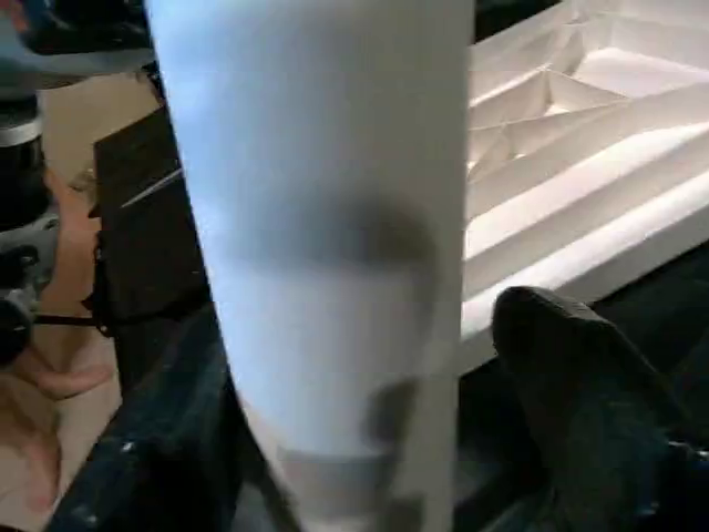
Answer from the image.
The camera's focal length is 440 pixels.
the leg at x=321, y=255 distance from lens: 55 mm.
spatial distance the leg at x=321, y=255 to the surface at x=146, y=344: 344 mm.
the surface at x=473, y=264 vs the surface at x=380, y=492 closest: The surface at x=380, y=492.
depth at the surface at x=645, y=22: 448 mm.
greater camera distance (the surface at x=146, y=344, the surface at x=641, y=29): The surface at x=641, y=29.
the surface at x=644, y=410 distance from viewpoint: 63 mm.
